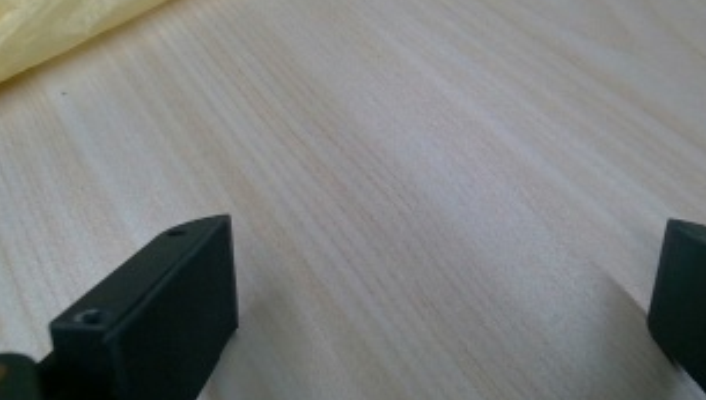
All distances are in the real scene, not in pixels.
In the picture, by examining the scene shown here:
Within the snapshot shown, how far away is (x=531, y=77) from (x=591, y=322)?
0.065 metres

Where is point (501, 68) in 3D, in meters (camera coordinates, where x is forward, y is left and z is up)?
(0.130, -0.039, 0.035)

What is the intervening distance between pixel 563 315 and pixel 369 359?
0.130 feet

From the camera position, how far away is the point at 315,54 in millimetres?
136

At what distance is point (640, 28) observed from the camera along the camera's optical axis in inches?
5.29

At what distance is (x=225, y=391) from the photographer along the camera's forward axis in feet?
0.311

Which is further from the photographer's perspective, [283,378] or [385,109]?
[385,109]

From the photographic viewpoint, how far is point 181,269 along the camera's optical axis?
7.0 cm

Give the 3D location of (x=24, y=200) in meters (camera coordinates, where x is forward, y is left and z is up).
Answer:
(0.118, 0.073, 0.000)

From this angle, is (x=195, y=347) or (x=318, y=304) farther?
(x=318, y=304)

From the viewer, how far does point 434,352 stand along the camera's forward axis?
96 millimetres

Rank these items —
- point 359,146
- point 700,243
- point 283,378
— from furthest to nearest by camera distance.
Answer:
1. point 359,146
2. point 283,378
3. point 700,243

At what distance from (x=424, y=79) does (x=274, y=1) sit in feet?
0.170

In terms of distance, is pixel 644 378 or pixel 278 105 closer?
pixel 644 378

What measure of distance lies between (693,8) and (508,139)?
0.249ft

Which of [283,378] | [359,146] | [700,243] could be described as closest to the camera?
[700,243]

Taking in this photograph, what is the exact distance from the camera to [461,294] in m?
0.101

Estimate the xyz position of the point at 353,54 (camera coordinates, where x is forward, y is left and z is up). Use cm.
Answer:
(13.5, 0.0, 3.9)

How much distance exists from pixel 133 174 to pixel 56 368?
6.8 centimetres

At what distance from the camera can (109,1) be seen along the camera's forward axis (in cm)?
15.0

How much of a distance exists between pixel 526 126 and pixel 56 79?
0.396 ft

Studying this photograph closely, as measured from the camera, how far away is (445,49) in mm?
134

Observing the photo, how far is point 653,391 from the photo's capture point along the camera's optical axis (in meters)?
0.089
